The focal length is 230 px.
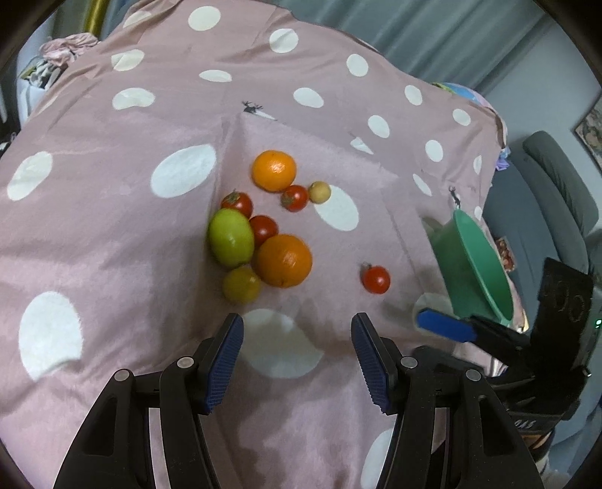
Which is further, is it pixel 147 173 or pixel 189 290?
pixel 147 173

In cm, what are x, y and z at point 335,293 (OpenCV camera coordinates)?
(3.5, 3.5, 21.8)

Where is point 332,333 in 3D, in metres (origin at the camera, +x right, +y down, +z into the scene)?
(0.030, 0.067, 0.194)

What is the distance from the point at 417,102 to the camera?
1.656 feet

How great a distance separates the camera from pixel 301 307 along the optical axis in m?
0.194

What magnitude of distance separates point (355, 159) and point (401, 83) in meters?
0.439

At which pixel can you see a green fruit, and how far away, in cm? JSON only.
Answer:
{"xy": [230, 237], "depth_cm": 16.1}

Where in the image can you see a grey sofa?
[557, 196]

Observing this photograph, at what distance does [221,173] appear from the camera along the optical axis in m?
0.188

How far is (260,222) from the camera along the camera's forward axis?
0.190m

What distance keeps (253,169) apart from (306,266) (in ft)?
0.394

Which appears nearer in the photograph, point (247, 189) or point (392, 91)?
point (247, 189)

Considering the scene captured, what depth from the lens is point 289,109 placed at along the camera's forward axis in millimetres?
371

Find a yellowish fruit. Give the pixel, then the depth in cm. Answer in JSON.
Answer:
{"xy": [241, 284], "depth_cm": 15.7}

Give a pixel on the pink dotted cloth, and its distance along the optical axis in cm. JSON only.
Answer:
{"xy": [113, 211], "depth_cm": 14.8}

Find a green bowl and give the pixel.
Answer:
(478, 263)

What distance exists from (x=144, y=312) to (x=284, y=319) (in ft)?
0.350

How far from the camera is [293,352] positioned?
0.142 metres

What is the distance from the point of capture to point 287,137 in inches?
10.83

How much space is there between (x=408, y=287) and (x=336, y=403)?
0.175 meters

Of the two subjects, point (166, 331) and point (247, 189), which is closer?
point (166, 331)

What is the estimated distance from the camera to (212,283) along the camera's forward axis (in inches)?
6.22
